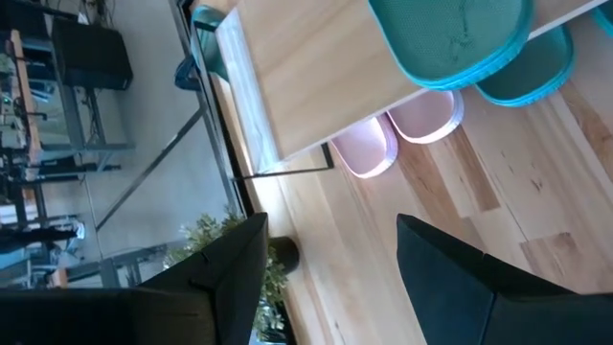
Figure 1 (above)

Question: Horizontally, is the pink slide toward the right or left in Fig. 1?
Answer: right

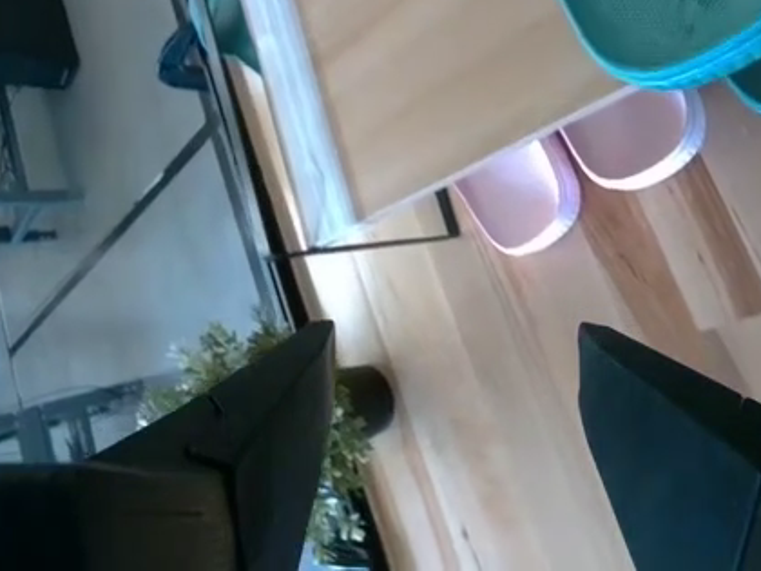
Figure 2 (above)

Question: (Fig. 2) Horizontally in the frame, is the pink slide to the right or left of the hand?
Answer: right

